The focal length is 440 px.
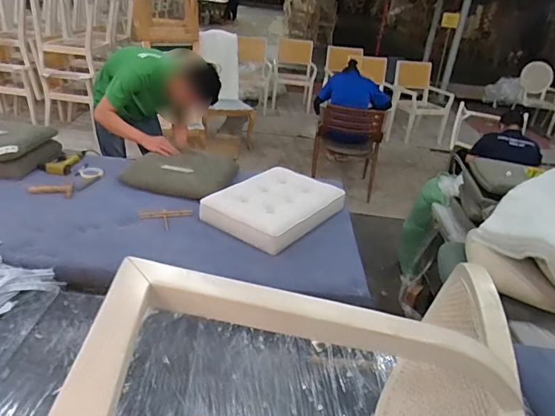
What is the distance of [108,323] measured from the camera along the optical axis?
365mm

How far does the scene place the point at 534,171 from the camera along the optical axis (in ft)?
7.539

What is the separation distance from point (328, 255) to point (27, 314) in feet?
3.256

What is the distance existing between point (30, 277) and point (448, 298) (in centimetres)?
120.5

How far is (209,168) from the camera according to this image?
209.2cm

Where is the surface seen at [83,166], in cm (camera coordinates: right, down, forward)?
(-96.1, -20.8, 217.9)

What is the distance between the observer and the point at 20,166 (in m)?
2.019

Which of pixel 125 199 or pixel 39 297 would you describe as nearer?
pixel 39 297

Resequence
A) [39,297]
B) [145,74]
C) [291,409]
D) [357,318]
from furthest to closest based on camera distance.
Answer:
[145,74] → [39,297] → [291,409] → [357,318]

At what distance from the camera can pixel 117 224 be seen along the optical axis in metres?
1.730

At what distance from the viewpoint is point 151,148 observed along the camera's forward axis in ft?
7.486

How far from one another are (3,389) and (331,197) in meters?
1.348

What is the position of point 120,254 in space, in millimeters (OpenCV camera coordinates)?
(-529, 158, 1479)

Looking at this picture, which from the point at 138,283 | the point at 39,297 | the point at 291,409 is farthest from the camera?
the point at 39,297

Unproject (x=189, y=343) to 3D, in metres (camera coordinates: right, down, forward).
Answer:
(-0.236, 0.364, 1.180)

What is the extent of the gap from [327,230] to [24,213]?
119.3cm

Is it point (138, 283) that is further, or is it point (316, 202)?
point (316, 202)

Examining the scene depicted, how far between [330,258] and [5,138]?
1553 millimetres

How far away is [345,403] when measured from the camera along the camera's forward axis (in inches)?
41.39

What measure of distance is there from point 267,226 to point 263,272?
175mm

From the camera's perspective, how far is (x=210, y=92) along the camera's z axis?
238.5 cm

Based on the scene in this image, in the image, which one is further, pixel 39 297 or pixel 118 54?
pixel 118 54

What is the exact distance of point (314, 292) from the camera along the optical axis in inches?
58.40
